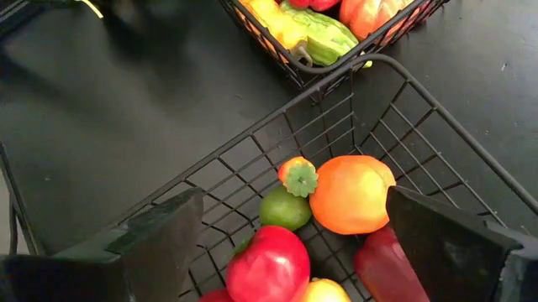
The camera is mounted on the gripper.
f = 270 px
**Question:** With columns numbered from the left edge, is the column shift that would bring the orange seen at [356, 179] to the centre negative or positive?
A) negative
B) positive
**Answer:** A)

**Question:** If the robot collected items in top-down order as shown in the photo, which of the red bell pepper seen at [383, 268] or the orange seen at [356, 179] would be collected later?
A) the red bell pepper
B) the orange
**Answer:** A)

